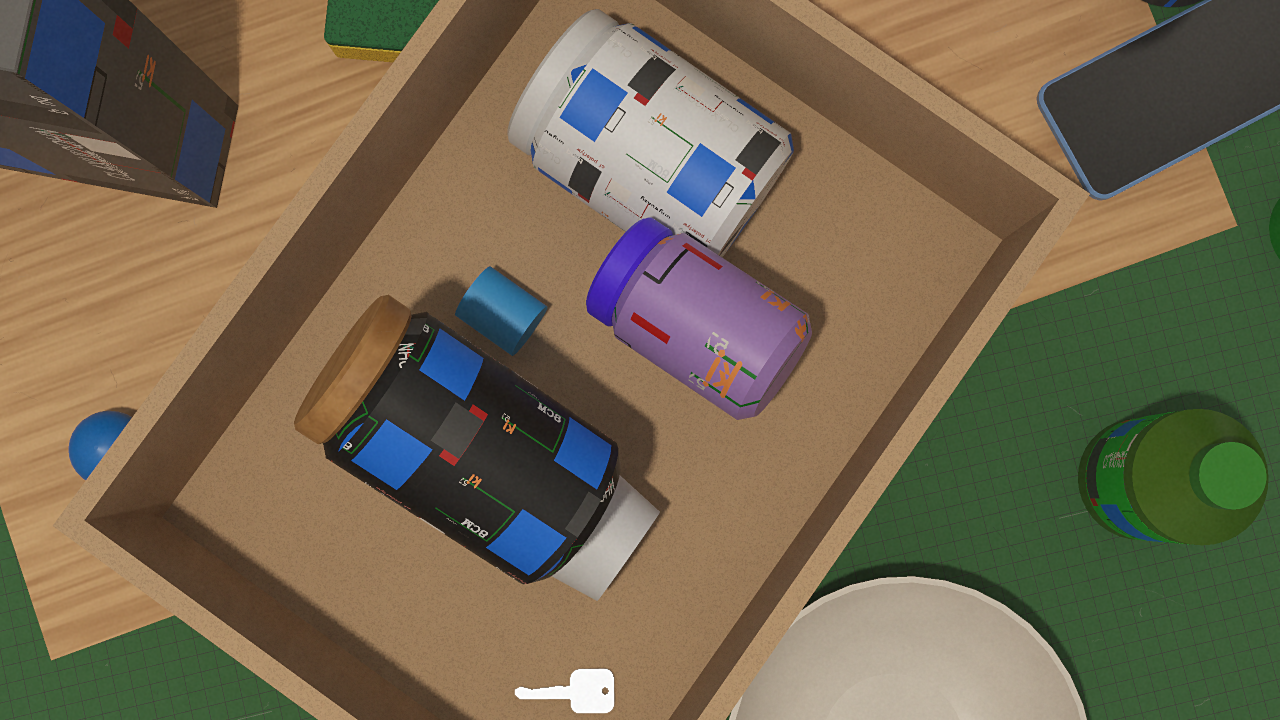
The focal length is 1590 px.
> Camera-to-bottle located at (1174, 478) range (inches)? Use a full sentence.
The distance from the camera to the bottle located at (1174, 478) comes out to 28.7 inches.
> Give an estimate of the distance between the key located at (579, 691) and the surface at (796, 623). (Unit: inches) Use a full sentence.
The straight-line distance between the key located at (579, 691) and the surface at (796, 623) is 4.9 inches.
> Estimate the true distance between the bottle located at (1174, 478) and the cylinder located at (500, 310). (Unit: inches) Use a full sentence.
The cylinder located at (500, 310) lies at a distance from the bottle located at (1174, 478) of about 13.3 inches.
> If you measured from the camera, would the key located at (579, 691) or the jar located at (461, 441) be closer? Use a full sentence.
In this photo, of the key located at (579, 691) and the jar located at (461, 441), the one closer to the camera is the jar.
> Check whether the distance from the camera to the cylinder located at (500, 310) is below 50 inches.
yes
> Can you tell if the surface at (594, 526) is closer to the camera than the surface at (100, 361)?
yes
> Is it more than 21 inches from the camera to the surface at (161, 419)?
yes
